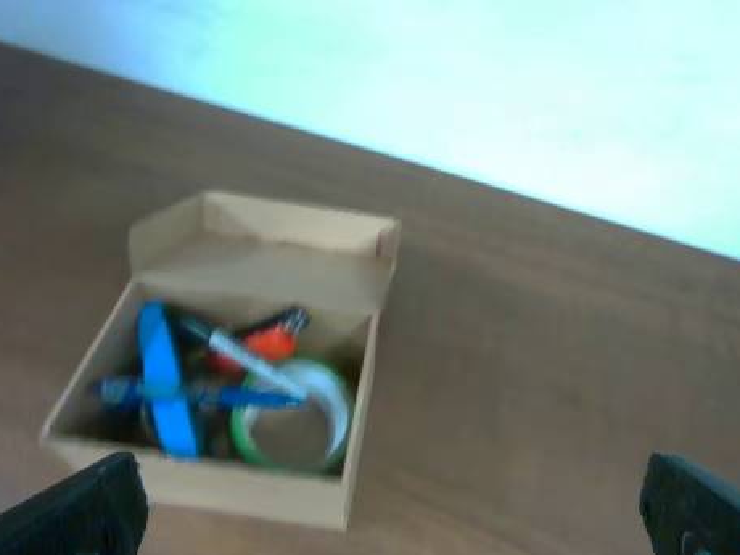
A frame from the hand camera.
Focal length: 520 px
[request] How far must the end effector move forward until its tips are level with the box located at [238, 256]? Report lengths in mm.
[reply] 365 millimetres
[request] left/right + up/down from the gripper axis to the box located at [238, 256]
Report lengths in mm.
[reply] Left: 145 millimetres, down: 98 millimetres
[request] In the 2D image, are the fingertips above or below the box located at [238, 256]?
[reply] Below
